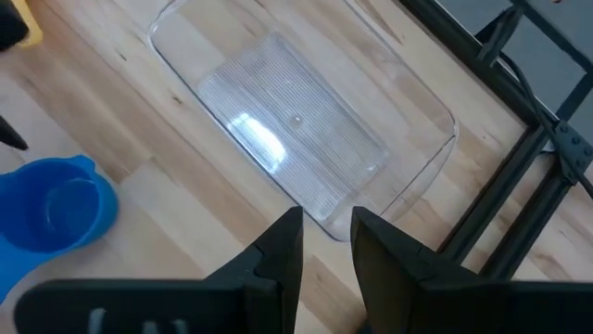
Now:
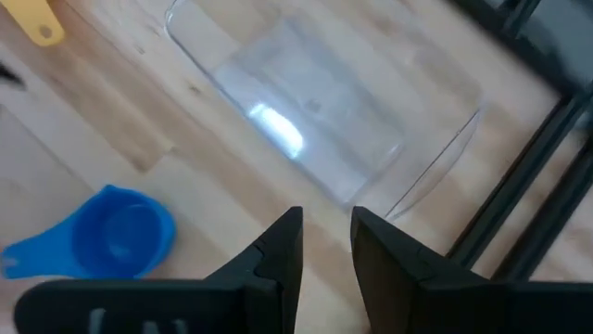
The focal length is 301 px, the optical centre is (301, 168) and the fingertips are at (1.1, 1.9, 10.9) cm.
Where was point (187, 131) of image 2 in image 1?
[166, 139]
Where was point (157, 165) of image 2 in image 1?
[134, 174]
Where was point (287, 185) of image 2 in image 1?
[262, 194]
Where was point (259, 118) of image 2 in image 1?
[241, 129]
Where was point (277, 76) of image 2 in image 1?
[261, 90]
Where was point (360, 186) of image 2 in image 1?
[339, 201]
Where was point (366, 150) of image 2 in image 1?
[345, 167]
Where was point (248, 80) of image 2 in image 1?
[232, 91]
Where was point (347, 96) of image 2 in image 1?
[330, 113]
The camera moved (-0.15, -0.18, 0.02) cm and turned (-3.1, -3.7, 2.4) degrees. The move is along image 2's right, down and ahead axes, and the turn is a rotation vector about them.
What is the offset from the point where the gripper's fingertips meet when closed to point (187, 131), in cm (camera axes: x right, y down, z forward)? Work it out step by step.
Same point in image 1: (166, 139)
Lens distortion: small
Without the rotation = (166, 139) rotated by (3.1, 3.7, -2.4) degrees = (187, 129)
Parallax in y = 129 − 131 = -2 px, too small to triangulate
Estimated depth ≈ 31.9 cm
Right of the camera = (x − centre x) × depth ÷ focal length = (187 − 301) × 31.9 ÷ 301 = -12.1 cm
Down from the camera = (y − centre y) × depth ÷ focal length = (131 − 168) × 31.9 ÷ 301 = -3.9 cm
Offset = (right, down, depth) − fingertips = (-12.1, -3.9, 31.9) − (1.1, 1.9, 10.9) = (-13.2, -5.8, 21.0) cm
Between the fingers? no
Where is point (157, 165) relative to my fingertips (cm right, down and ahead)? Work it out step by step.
Same point in image 1: (134, 174)
Lens distortion: small
Without the rotation = (134, 174) rotated by (3.1, 3.7, -2.4) degrees = (159, 164)
Parallax in x = 159 − 157 = 2 px, too small to triangulate
Estimated depth ≈ 30.9 cm
Right of the camera = (x − centre x) × depth ÷ focal length = (157 − 301) × 30.9 ÷ 301 = -14.8 cm
Down from the camera = (y − centre y) × depth ÷ focal length = (165 − 168) × 30.9 ÷ 301 = -0.3 cm
Offset = (right, down, depth) − fingertips = (-14.8, -0.3, 30.9) − (1.1, 1.9, 10.9) = (-15.9, -2.2, 20.0) cm
Between the fingers? no
